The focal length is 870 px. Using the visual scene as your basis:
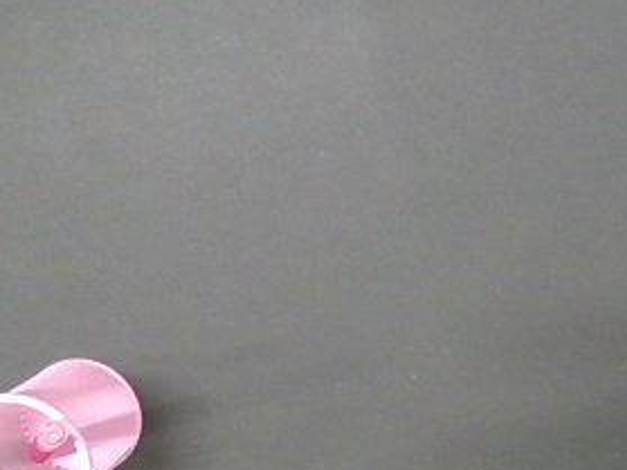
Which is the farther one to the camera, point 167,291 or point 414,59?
point 167,291

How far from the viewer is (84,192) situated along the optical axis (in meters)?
0.590

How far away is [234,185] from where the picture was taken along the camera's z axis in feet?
1.886

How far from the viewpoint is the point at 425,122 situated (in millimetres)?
551

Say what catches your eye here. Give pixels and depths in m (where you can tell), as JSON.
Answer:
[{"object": "pink marker", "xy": [43, 432]}, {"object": "pink cup", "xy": [104, 410], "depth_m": 0.558}]

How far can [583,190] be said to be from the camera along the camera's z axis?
1.774ft

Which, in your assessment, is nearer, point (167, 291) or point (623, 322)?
point (623, 322)

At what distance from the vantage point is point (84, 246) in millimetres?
594

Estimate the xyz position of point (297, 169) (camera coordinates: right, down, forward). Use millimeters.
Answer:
(-9, -41, 567)

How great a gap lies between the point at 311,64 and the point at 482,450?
10.88 inches

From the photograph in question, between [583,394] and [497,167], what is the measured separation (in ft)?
0.527

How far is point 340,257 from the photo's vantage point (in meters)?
0.570

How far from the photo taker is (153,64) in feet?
1.879

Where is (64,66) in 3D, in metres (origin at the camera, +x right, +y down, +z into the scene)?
(-0.156, -0.105, 0.581)

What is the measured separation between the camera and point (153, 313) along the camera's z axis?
593 mm

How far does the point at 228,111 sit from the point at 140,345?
6.55 inches

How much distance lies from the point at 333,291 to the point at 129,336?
0.141 metres

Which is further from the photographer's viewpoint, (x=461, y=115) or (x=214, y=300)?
(x=214, y=300)
